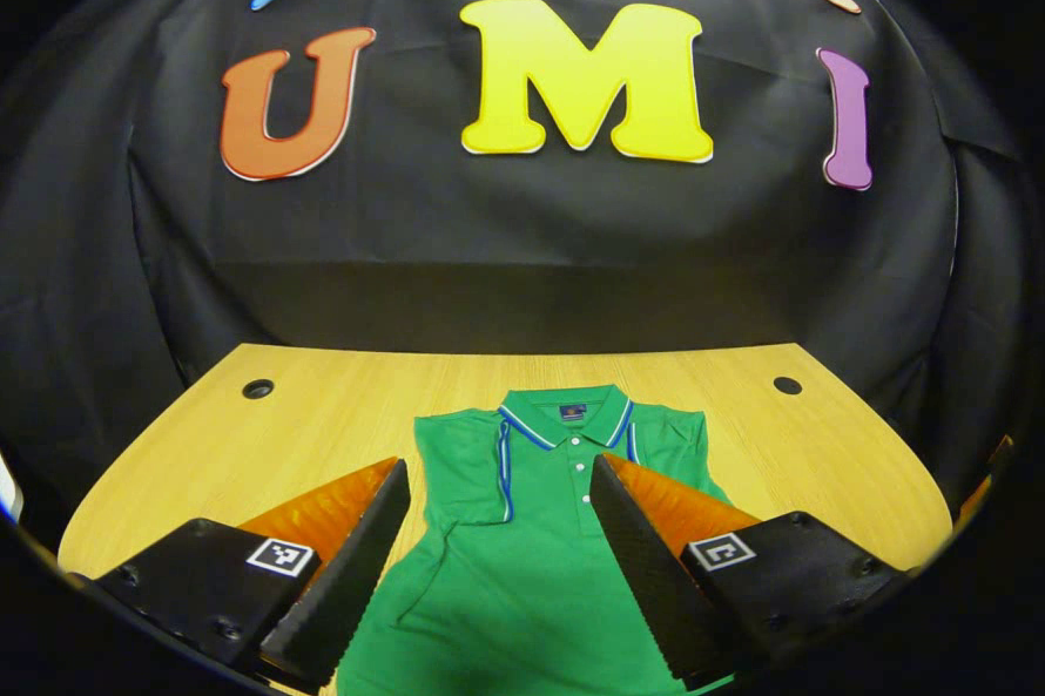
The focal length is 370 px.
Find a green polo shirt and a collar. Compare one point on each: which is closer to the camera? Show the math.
Green polo shirt: at (504, 578), depth ≈ 23.3 cm
Collar: at (536, 423), depth ≈ 42.3 cm
Comparison: 23.3 < 42.3
Answer: green polo shirt
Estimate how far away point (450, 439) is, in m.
0.40
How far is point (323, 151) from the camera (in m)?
0.46
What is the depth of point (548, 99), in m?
0.41
